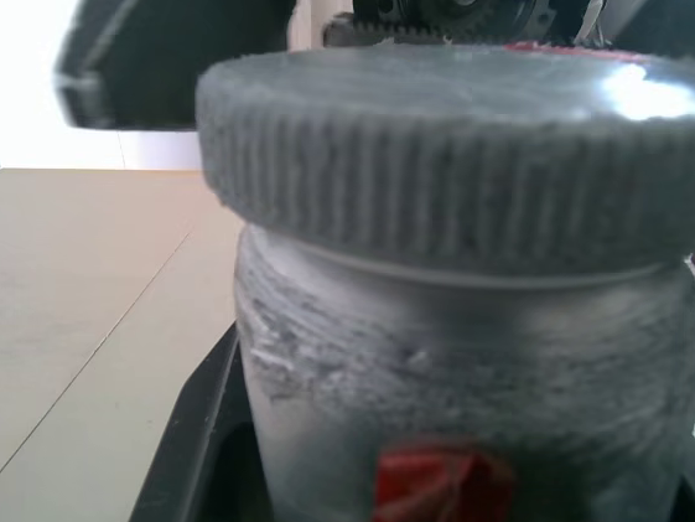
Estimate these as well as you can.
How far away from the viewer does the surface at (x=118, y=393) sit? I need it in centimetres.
32.9

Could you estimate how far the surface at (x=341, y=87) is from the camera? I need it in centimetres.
5.6

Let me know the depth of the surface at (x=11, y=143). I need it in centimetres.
85.4

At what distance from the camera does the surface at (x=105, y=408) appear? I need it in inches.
12.5

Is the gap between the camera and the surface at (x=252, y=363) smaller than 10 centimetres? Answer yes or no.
Yes.

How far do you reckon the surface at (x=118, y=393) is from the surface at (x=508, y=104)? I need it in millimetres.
343

